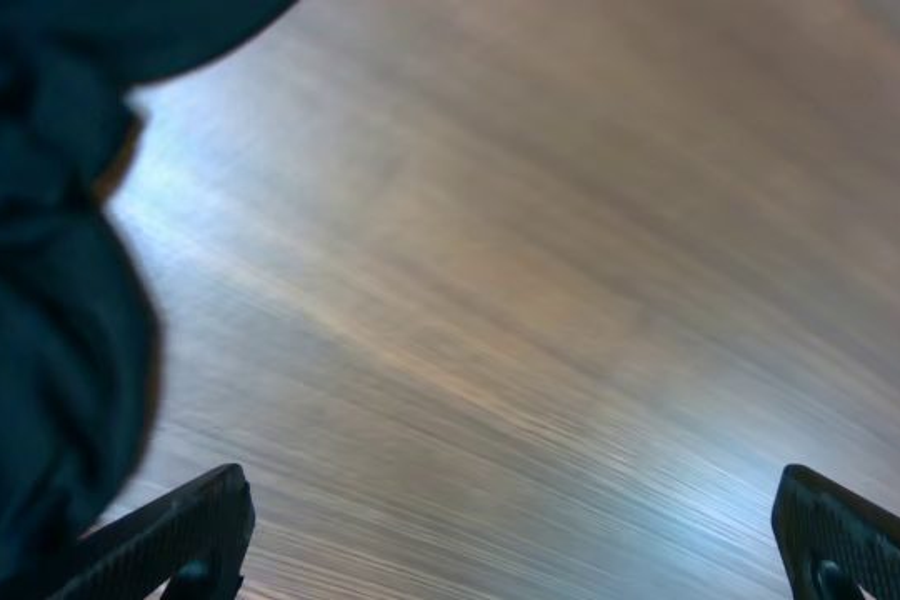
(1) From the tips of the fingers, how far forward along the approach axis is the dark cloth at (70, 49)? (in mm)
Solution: 184 millimeters
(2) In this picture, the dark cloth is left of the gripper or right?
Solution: Left
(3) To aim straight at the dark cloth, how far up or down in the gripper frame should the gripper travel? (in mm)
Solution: 68 millimeters up
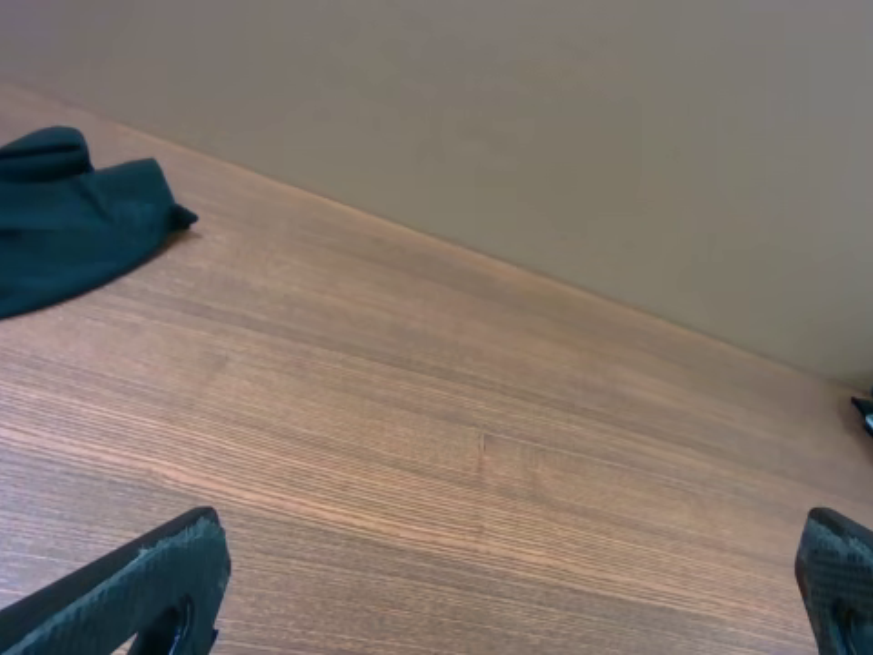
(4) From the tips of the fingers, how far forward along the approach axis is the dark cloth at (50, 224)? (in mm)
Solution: 286 millimeters
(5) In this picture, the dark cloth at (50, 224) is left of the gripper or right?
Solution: Left
